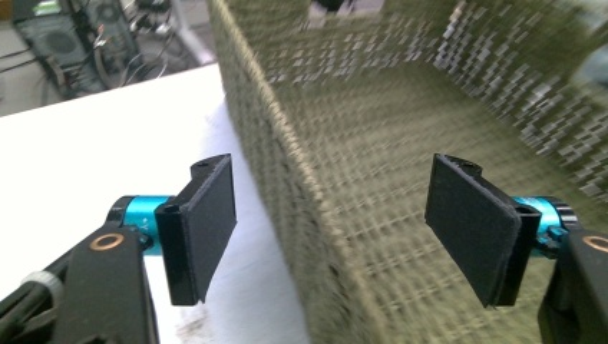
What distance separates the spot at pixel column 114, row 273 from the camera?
The camera is 0.056 m from the spot at pixel column 114, row 273.
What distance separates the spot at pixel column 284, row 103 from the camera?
The camera is 0.322 m from the spot at pixel column 284, row 103.
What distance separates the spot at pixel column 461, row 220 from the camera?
The camera is 0.094 m from the spot at pixel column 461, row 220.
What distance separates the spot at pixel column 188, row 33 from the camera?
The camera is 1.587 m from the spot at pixel column 188, row 33.
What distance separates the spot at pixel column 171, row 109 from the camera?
The camera is 0.308 m from the spot at pixel column 171, row 109.
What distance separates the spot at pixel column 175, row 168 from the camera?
The camera is 0.260 m from the spot at pixel column 175, row 168.
